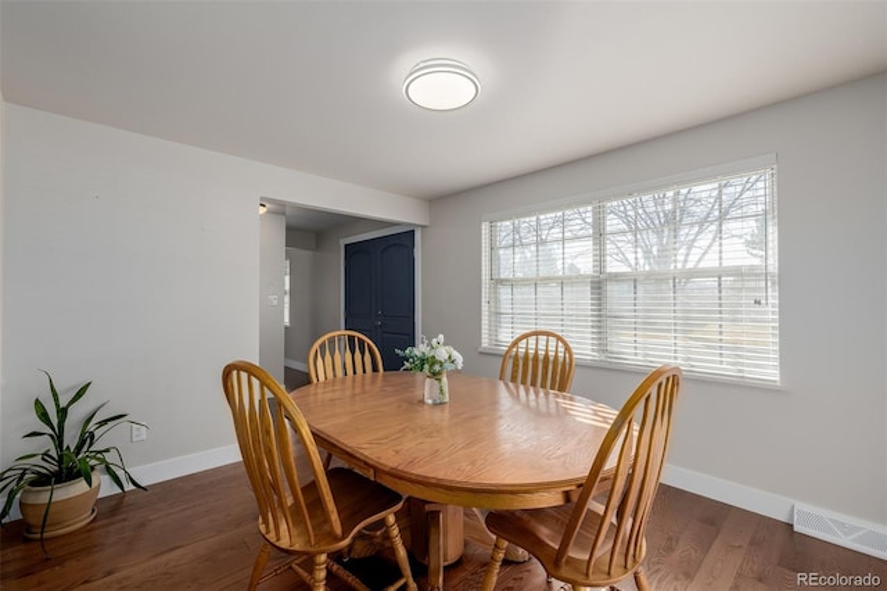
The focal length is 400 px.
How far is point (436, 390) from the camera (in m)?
1.854
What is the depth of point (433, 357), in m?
1.824
